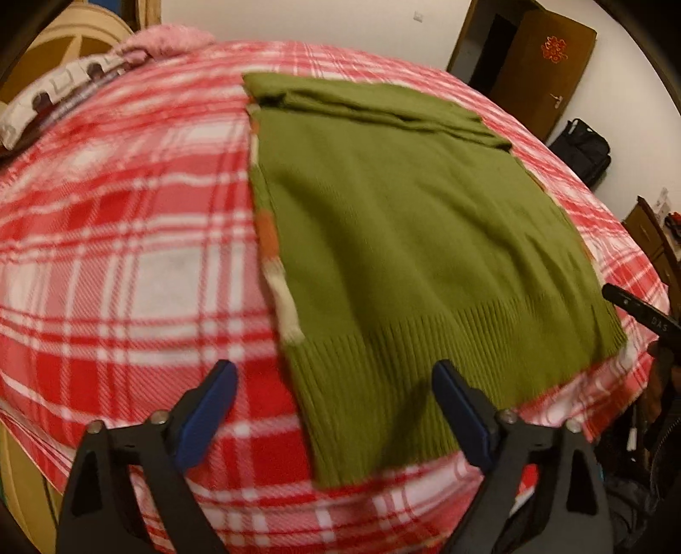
**What's the distance between the plaid blanket @ (128, 239) and pixel (367, 272)? Report lengths in millimetres.**
145

**What distance is pixel (264, 454) from the camera at? Report lengths in millimetres.**
96

**So which is further, the plaid blanket @ (128, 239) or pixel (289, 131)?**
pixel (289, 131)

**how far away is pixel (339, 126) from pixel (264, 454)
Report lengths in millimetres.**
263

**How much distance separates the camera from pixel (339, 126)? Report lengths in millimetres.**
216

